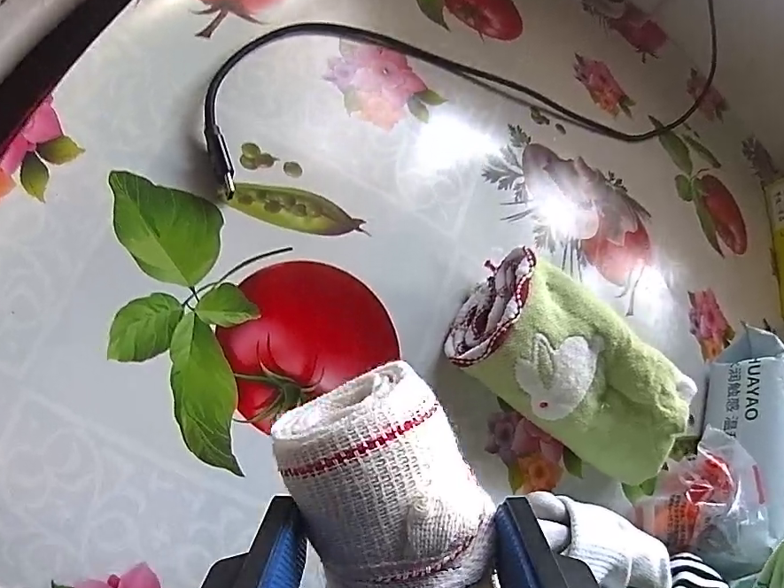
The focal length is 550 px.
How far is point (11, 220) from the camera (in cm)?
14.7
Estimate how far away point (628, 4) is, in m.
0.357
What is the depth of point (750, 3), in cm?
29.9
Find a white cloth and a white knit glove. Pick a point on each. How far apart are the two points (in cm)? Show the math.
White cloth: pixel (399, 516), depth ≈ 10.5 cm
White knit glove: pixel (626, 560), depth ≈ 17.7 cm
Gap across the image ≈ 9.2 cm
Depth gap = 17.7 - 10.5 = 7.2 cm
Distance = √(gap across the image² + depth gap²) = √(9.2² + 7.2²) = 11.7 cm
